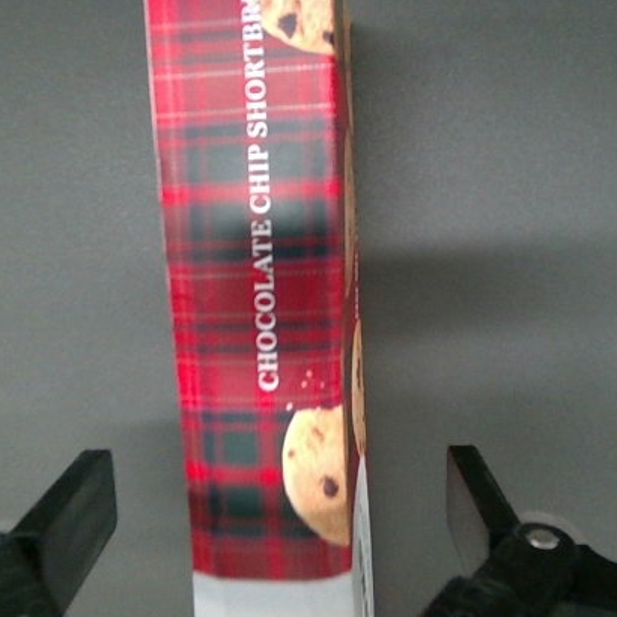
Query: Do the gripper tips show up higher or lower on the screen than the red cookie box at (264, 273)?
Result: Lower.
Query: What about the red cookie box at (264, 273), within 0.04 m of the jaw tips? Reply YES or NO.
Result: NO.
